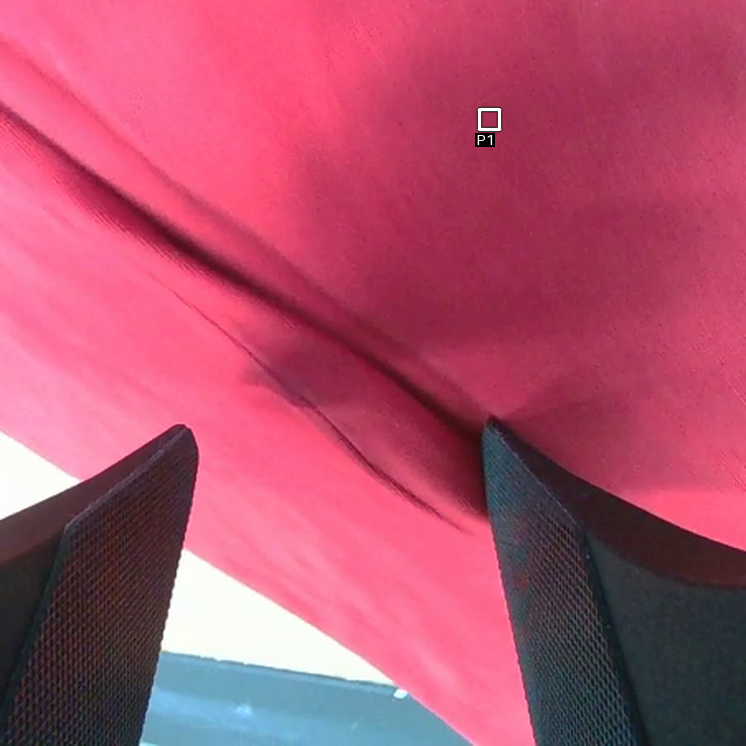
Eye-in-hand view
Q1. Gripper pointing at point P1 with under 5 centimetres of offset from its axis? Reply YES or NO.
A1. NO

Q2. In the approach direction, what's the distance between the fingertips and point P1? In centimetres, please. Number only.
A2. 1.8

